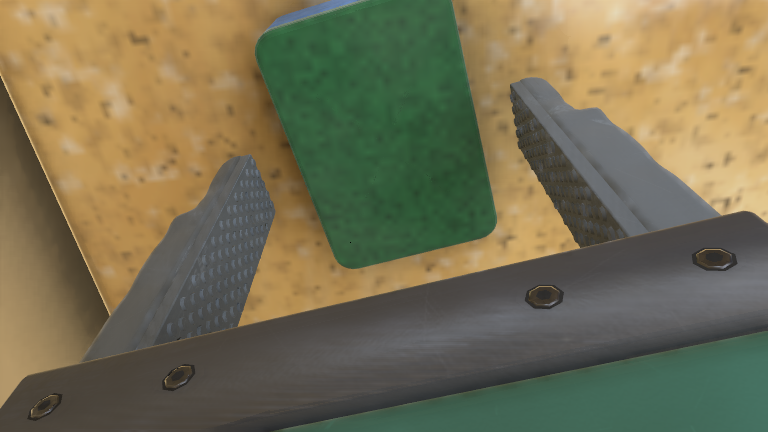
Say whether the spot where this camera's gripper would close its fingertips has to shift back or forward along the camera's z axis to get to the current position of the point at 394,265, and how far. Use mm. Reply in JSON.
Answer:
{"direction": "forward", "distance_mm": 66}

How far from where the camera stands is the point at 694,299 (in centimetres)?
6.1

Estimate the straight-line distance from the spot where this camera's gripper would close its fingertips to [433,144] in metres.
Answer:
0.017

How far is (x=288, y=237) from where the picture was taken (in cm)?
24.2

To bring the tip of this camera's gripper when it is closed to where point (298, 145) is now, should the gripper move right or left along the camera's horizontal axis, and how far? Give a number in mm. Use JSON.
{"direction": "left", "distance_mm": 30}

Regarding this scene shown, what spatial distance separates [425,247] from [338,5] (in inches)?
3.64

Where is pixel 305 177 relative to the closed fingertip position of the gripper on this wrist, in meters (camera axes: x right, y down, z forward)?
(-0.029, 0.008, 0.008)

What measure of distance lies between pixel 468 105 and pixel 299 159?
6.1 centimetres

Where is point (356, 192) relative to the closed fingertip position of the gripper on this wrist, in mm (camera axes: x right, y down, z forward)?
(-11, 14, 11)

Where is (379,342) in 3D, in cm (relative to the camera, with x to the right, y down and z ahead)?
(-0.1, 1.6, 6.9)

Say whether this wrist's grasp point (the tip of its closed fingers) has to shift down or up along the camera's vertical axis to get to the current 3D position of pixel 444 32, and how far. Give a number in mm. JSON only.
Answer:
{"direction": "up", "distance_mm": 35}

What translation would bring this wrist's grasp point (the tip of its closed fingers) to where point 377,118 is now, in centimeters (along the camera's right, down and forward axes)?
(-0.3, -1.1, -0.2)

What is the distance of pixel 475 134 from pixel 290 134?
0.209 ft

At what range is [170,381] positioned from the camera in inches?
2.89

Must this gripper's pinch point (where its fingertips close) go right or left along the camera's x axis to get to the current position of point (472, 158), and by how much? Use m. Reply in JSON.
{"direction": "right", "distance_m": 0.031}

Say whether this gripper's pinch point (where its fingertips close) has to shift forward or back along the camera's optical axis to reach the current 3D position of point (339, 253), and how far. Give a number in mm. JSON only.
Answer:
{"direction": "forward", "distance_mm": 24}

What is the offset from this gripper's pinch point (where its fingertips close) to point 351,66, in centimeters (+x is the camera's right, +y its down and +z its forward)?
(-1.1, -2.6, -1.1)

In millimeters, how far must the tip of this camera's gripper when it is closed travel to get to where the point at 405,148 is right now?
8

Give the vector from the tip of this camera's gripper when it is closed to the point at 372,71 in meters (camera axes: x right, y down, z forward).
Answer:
(-0.004, -0.025, -0.010)

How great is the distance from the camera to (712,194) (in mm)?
235
